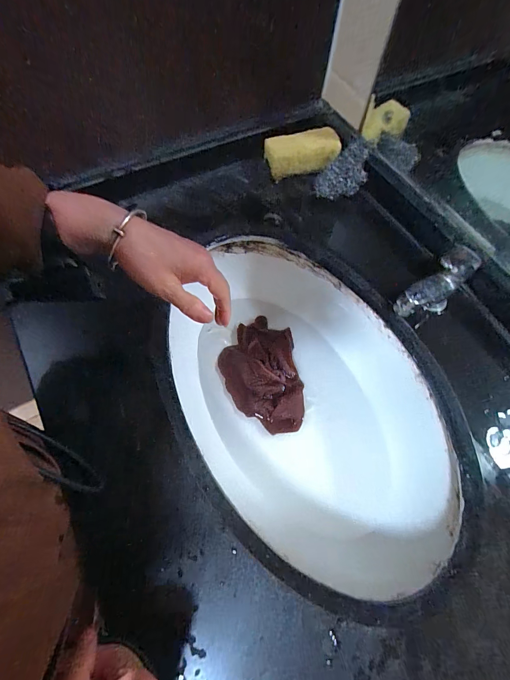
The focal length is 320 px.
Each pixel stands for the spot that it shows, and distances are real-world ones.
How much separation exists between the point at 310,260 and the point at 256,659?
0.49 meters

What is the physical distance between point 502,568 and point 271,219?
0.53 metres

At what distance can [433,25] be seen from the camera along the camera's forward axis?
473 mm

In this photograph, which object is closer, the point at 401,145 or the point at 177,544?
the point at 177,544

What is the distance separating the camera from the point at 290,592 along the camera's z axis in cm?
29.8

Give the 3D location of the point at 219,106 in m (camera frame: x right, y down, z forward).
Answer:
(-0.052, -0.344, 0.484)

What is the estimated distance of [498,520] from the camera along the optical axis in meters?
0.33

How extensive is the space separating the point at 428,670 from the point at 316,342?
0.41 m

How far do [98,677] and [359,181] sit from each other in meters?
0.63

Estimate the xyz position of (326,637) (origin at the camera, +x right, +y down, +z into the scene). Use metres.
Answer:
(0.066, 0.273, 0.281)

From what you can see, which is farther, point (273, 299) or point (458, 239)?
point (273, 299)

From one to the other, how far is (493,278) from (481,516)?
0.963 ft

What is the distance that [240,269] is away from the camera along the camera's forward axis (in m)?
0.57

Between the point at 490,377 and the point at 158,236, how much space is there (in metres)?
0.43

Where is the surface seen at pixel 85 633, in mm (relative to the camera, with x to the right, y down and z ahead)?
(-131, 228, 241)

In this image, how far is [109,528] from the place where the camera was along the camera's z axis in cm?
30.8

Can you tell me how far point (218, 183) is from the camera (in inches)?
22.30

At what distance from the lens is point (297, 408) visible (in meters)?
0.50

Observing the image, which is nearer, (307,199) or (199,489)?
(199,489)

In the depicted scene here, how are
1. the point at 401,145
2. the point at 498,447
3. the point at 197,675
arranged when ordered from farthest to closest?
the point at 401,145 > the point at 498,447 > the point at 197,675

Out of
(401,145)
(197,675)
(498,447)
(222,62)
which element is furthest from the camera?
(401,145)

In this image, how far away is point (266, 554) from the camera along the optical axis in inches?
12.40

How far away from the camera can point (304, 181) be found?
0.56 m
